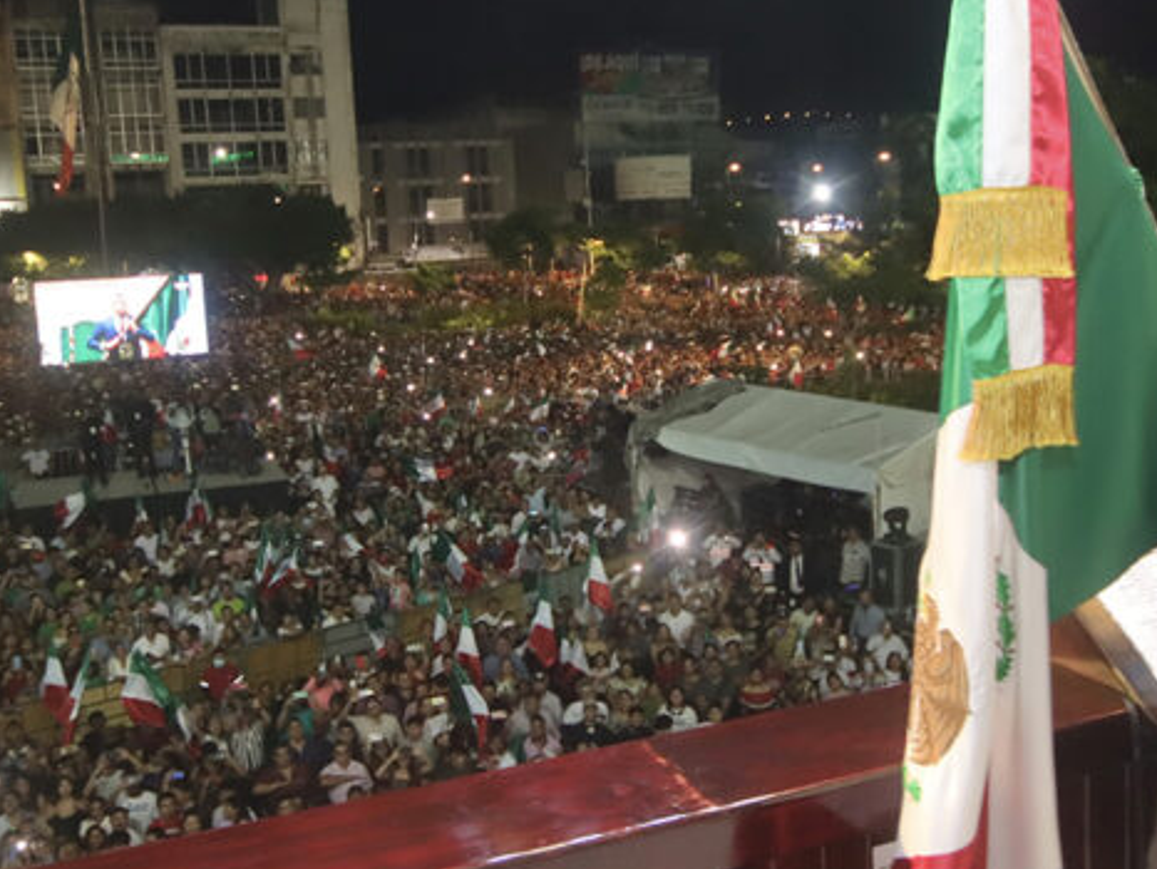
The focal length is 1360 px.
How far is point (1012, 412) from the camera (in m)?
1.736
